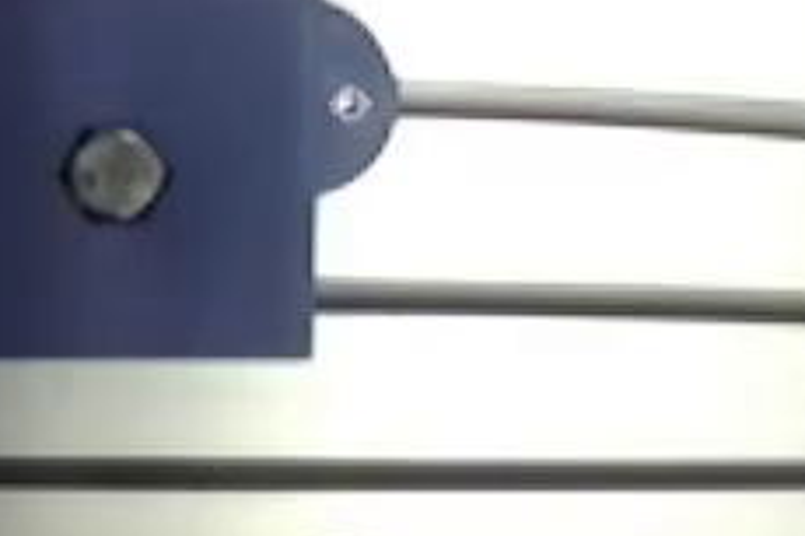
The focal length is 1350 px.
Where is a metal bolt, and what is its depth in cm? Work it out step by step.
Position in the image: (113, 169)
Edges: (80, 140), (149, 209)
Span in the image = sqrt((149 - 80)^2 + (209 - 140)^2) = 98 px
Real span: about 1.8 cm
Depth = focal length * real span / span in the image = 1350 * 1.8 / 98 = 24.8 cm
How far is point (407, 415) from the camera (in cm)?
34.2
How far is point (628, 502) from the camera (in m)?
0.354
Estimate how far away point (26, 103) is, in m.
0.235
